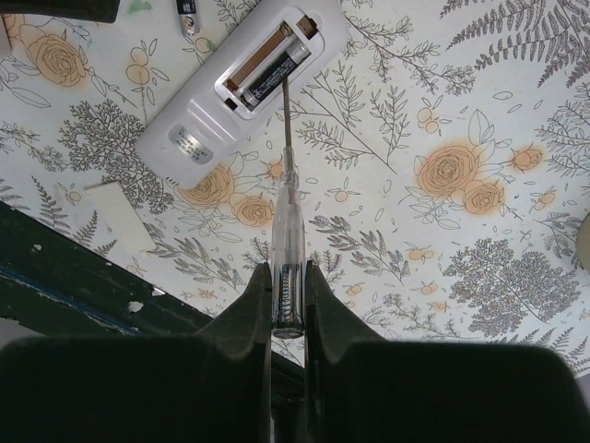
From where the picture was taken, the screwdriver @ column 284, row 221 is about 145 millimetres away.
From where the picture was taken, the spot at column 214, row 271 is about 300 millimetres away.
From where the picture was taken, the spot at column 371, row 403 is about 40 millimetres away.
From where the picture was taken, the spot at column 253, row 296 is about 105 millimetres away.
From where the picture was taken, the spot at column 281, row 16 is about 177 millimetres away.
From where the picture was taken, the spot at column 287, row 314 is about 120 millimetres away.
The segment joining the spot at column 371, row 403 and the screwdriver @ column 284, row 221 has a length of 109 millimetres.
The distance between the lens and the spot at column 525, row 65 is 215 millimetres.
